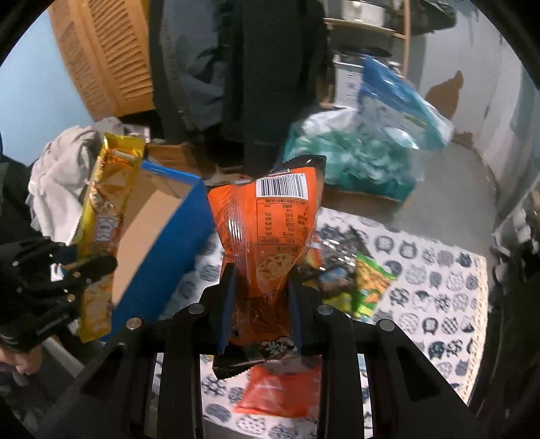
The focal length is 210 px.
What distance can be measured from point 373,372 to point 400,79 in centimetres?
41.3

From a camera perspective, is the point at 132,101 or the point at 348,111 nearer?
the point at 348,111

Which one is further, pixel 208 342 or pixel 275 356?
pixel 275 356

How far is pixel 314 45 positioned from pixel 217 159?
677 millimetres

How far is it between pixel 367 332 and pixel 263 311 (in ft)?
0.20

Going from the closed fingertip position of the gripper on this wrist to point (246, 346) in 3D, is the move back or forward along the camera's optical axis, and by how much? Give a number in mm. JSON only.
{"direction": "back", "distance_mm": 25}

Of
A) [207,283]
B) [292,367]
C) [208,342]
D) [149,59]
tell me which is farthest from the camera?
[149,59]

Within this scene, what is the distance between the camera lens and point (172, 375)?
0.145 feet

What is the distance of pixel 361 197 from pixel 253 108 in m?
0.34

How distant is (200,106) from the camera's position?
22.00 inches

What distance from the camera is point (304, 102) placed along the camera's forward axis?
1.678 ft

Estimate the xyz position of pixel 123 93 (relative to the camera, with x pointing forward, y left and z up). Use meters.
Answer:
(0.660, 0.623, 0.564)

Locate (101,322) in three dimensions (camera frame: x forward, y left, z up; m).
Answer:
(0.157, 0.176, -0.115)

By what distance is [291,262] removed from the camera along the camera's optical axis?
114 millimetres

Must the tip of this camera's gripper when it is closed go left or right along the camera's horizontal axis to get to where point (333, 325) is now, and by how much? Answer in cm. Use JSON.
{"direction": "right", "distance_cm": 2.6}

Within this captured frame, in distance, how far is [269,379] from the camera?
20.5 centimetres

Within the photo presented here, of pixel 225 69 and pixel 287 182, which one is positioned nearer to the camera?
pixel 287 182

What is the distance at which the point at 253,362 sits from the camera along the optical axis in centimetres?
10.1

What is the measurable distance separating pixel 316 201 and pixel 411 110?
1.125 ft

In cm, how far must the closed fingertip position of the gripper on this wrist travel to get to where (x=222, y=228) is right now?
4.0

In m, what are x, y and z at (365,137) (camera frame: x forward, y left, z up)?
(0.456, -0.265, 0.207)

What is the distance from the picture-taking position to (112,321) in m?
0.21

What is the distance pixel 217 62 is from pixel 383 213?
65.4 centimetres

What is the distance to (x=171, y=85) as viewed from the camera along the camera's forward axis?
49.4 centimetres

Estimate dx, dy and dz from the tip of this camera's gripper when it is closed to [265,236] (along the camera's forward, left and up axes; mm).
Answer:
(-12, -1, 27)

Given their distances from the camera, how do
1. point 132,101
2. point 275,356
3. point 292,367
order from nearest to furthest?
point 275,356 → point 292,367 → point 132,101

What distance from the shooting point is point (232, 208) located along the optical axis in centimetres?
12.9
